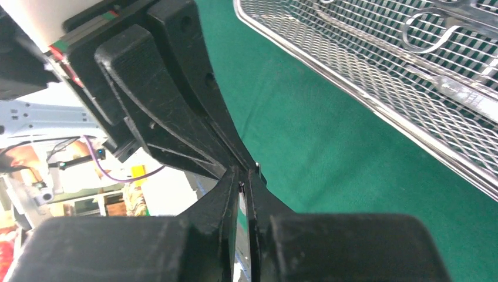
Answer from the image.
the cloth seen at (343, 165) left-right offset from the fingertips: right 3.6 inches
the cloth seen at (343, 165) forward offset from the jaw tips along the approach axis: 2.0 inches
